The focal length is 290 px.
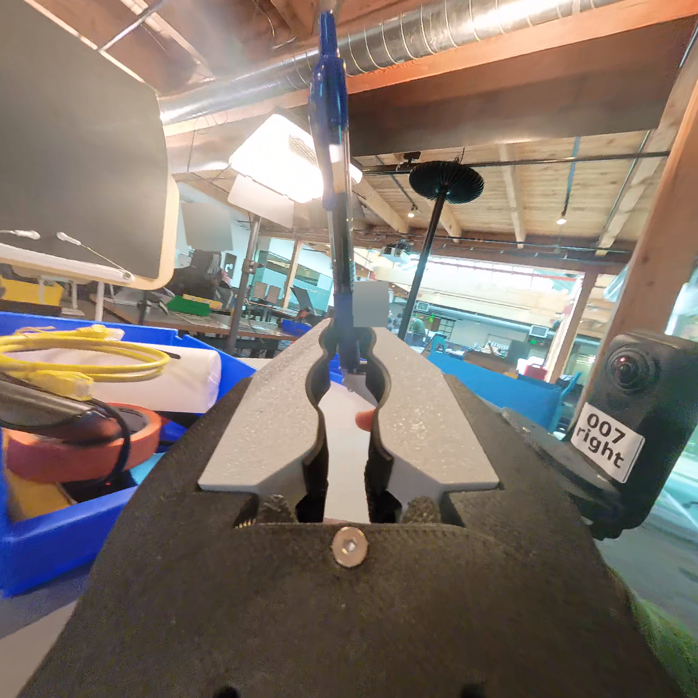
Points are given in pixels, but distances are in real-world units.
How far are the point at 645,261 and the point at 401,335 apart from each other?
1.142 m

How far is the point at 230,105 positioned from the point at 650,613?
3764 millimetres

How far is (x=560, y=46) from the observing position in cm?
170.2

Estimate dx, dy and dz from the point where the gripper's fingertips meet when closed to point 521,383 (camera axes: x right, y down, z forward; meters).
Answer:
(0.476, 0.112, 0.656)

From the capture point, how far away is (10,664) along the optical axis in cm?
13.5

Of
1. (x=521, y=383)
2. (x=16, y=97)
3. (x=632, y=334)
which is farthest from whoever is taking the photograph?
(x=521, y=383)

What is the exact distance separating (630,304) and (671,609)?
1662mm

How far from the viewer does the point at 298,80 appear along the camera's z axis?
2199 mm

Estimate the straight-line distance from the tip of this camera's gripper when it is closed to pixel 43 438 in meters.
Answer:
0.241

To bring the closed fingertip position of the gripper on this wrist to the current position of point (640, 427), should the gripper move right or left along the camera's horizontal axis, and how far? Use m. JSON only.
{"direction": "right", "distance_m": 0.151}

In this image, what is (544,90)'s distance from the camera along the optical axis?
5.811 ft

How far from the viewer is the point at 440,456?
0.070 m

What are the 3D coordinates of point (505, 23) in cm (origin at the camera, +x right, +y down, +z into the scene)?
(75.6, -157.2, 141.4)

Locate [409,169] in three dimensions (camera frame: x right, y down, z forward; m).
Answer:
(0.739, -2.209, 3.599)

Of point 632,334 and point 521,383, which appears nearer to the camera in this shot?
point 632,334

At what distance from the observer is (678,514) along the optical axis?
9.508 feet

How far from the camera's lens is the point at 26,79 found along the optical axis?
16.63 inches

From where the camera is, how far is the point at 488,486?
0.209 feet

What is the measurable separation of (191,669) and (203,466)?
3.5cm

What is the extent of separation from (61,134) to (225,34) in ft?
12.397

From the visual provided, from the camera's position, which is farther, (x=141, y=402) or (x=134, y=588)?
(x=141, y=402)

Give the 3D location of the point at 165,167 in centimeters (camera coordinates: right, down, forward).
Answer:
(-34.4, -34.1, 55.0)

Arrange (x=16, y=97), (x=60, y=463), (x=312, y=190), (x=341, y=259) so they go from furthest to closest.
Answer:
1. (x=312, y=190)
2. (x=16, y=97)
3. (x=60, y=463)
4. (x=341, y=259)

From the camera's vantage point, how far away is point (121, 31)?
2.553 m

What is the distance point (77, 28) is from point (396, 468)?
5.065 metres

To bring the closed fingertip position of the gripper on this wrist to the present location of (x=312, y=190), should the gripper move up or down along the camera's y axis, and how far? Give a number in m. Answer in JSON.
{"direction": "up", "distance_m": 0.378}

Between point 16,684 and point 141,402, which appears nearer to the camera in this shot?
point 16,684
